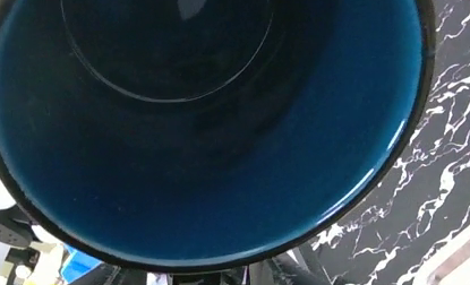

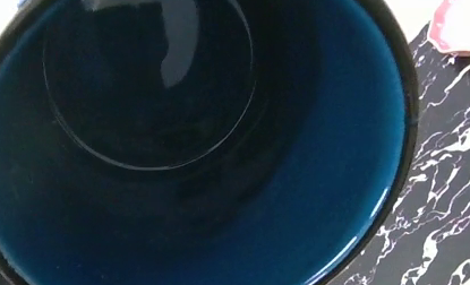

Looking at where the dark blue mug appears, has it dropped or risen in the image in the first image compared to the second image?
risen
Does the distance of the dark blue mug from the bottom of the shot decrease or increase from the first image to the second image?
decrease
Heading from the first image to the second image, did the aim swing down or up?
up
